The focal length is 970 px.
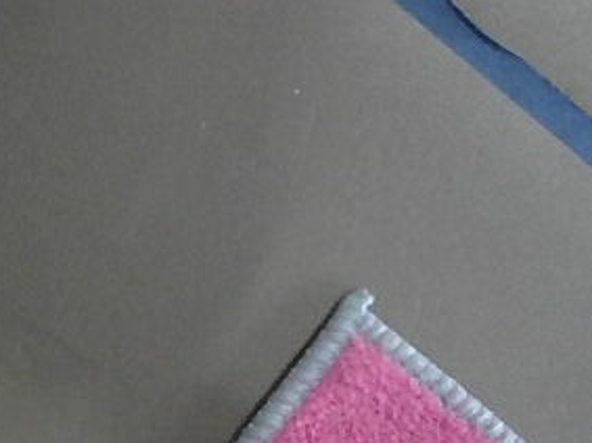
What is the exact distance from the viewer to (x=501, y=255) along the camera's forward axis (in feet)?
0.796

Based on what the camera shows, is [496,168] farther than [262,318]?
Yes

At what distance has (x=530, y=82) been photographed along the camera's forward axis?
24.7 centimetres

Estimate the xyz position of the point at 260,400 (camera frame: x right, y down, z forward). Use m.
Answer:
(-0.008, 0.041, 0.221)

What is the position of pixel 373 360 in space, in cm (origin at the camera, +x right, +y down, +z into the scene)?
(1.8, 3.2, 22.9)

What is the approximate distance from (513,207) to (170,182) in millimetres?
86

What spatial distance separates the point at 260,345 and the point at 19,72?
0.081m

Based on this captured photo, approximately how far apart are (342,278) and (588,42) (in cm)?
9.0

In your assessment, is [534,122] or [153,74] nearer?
[153,74]

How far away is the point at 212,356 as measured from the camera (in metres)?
0.218

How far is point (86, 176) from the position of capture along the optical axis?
0.209 m

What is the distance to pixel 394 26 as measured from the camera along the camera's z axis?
235 millimetres

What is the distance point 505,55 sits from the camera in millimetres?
245

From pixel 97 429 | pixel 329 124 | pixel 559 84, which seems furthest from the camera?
pixel 559 84

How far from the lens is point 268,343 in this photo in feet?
0.729

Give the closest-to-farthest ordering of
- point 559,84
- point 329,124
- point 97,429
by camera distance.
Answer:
point 97,429
point 329,124
point 559,84

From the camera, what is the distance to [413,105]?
236mm

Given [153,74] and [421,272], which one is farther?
[421,272]

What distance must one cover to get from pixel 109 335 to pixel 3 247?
3.0 centimetres

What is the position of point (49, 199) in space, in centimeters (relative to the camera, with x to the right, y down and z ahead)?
(-5.3, -0.5, 20.7)

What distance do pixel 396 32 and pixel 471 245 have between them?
5.5 centimetres

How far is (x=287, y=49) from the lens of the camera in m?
0.226
